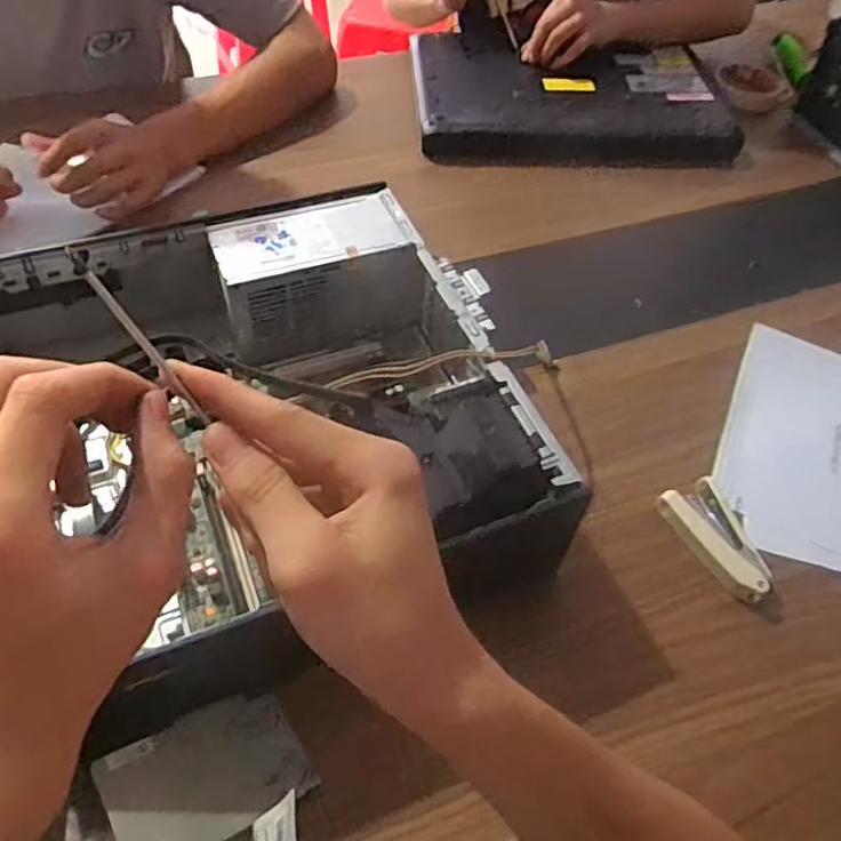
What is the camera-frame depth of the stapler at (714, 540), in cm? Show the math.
Opposite edges: (674, 489), (751, 603)
Physical span across the view ~ 10.0 cm
Span in the image = sqrt((751 - 674)**2 + (603 - 489)**2) = 138 px
Focal length ~ 700 px
Depth = focal length * physical span / span in the image = 700 * 10.0 / 138 = 50.7 cm
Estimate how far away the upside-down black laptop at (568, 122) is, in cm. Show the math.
Opposite edges: (415, 107), (729, 107)
Physical span across the view ~ 37.9 cm
Span in the image = 729 - 415 = 314 px
Depth = focal length * physical span / span in the image = 700 * 37.9 / 314 = 84.5 cm
